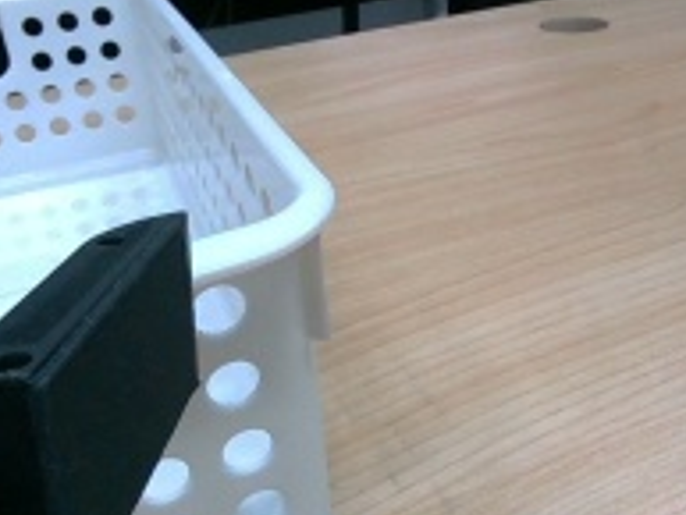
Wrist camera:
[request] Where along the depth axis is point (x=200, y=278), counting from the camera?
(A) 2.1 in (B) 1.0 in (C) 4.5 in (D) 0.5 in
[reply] (C) 4.5 in
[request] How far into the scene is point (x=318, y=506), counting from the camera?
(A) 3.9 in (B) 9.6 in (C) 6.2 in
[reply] (C) 6.2 in
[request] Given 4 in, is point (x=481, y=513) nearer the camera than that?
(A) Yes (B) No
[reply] (B) No
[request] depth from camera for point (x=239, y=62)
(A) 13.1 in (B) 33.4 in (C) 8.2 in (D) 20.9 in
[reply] (D) 20.9 in
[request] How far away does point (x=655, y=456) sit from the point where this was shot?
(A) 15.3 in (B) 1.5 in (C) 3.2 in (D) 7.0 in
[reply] (D) 7.0 in
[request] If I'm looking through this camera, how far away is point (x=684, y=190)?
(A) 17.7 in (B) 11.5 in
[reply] (B) 11.5 in
